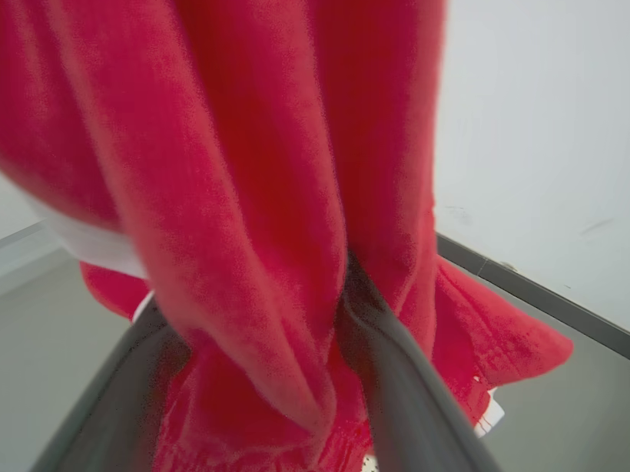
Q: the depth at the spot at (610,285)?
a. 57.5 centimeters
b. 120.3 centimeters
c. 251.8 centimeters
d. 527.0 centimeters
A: a. 57.5 centimeters
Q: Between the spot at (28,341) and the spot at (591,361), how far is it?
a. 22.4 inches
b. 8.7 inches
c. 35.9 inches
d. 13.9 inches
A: c. 35.9 inches
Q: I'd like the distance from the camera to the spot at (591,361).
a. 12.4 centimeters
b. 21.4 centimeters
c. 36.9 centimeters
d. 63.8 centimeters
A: d. 63.8 centimeters
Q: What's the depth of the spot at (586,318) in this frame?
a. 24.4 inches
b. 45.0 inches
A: a. 24.4 inches
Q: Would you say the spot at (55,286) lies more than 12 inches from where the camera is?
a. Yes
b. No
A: a. Yes
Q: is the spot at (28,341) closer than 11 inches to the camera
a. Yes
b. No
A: b. No
